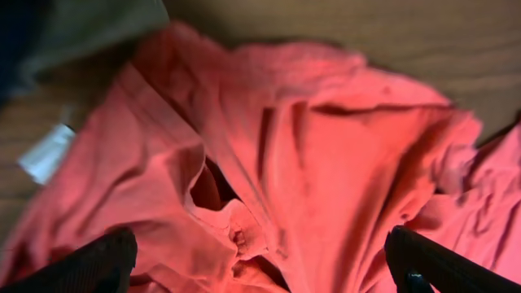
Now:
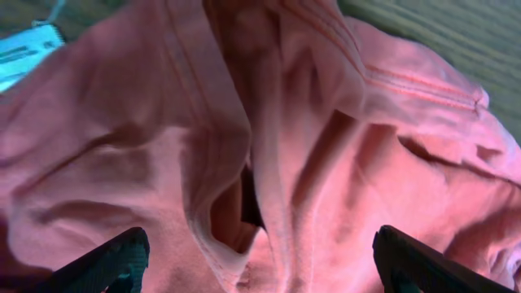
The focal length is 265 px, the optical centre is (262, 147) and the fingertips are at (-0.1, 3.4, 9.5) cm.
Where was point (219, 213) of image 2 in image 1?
[199, 196]
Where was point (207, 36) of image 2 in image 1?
[154, 95]
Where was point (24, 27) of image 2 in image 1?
[47, 130]
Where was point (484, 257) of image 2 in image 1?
[423, 167]
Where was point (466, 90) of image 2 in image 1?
[341, 61]
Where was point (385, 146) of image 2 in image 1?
[304, 117]
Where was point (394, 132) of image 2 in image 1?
[306, 105]
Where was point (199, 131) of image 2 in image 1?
[173, 153]
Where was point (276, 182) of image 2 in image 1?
[239, 169]
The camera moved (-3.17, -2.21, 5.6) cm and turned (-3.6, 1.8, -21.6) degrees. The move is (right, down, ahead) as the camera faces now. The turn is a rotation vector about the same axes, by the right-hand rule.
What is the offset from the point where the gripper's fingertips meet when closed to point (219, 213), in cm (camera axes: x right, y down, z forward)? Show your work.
Match in image 1: (199, 196)
Lens distortion: small
Without the rotation = (199, 196) rotated by (3.6, -1.8, 21.6) degrees = (180, 152)
Shift in y = 152 - 213 = -61 px
Pixels from centre = 152 - 147 = 5 px
Depth = (focal length · move down - pixels from centre · move ahead) / shift = (265 · (-2.21) - 5 · 5.6) / (-61) = (-585.65 - 28) / (-61) = -613.65 / (-61) = 10.1 cm
Right of the camera = (x - centre x) · depth / focal length = (219 - 262) · 10.1 / 265 = -1.6 cm
Down from the camera = (y - centre y) · depth / focal length = (213 - 147) · 10.1 / 265 = 2.5 cm
From the fingertips = (right, down, depth) - fingertips = (-1.6, 2.5, 10.1) - (-0.1, 3.4, 9.5) = (-1.5, -0.9, 0.6) cm
Would the fingertips close on that exact spot? maybe
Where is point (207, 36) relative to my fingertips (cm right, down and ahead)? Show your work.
Match in image 1: (154, 95)
Lens distortion: small
Without the rotation = (154, 95) rotated by (3.6, -1.8, 21.6) degrees = (173, 38)
Shift in x = 173 - 207 = -34 px
Pixels from centre = 173 - 262 = -89 px
Depth = (focal length · move right - pixels from centre · move ahead) / shift = (265 · (-3.17) - (-89) · 5.6) / (-34) = (-840.05 - (-498.4)) / (-34) = -341.65 / (-34) = 10.0 cm
Right of the camera = (x - centre x) · depth / focal length = (207 - 262) · 10.0 / 265 = -2.1 cm
Down from the camera = (y - centre y) · depth / focal length = (36 - 147) · 10.0 / 265 = -4.2 cm
From the fingertips = (right, down, depth) - fingertips = (-2.1, -4.2, 10.0) - (-0.1, 3.4, 9.5) = (-2.0, -7.6, 0.5) cm
Would the fingertips close on that exact spot? no
